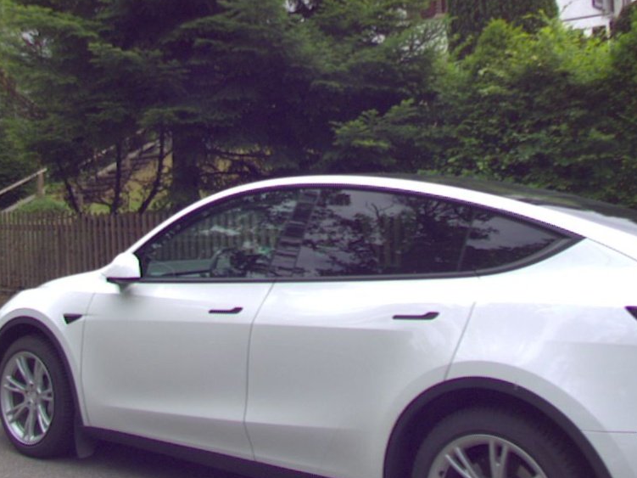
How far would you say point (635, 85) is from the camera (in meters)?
7.78

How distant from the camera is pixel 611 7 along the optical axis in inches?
761

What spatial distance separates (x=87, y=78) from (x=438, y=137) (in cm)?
382

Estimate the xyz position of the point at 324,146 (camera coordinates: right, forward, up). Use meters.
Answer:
(0.06, 10.57, 1.12)

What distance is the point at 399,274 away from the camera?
361 cm

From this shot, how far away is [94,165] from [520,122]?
17.9 feet

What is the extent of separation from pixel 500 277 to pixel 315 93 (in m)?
5.75

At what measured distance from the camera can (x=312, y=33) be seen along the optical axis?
8.96 m

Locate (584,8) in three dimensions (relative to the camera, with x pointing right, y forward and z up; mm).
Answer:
(5418, 17513, 4594)

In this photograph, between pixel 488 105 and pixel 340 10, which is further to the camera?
pixel 340 10

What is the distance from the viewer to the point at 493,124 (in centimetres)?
871

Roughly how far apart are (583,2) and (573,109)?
10330 mm

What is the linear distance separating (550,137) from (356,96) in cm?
209

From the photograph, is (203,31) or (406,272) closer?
(406,272)

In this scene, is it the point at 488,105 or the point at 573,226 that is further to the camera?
the point at 488,105

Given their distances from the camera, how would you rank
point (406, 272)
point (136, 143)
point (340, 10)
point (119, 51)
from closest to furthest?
point (406, 272), point (119, 51), point (340, 10), point (136, 143)

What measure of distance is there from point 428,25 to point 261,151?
235 cm

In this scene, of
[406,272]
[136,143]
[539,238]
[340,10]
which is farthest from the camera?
[136,143]

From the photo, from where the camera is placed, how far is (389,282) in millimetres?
3580

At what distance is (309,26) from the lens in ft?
30.8

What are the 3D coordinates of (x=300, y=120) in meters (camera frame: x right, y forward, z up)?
(-0.21, 9.59, 1.31)

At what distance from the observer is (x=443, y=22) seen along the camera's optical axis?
8.74 m

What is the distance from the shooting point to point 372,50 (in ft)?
30.5
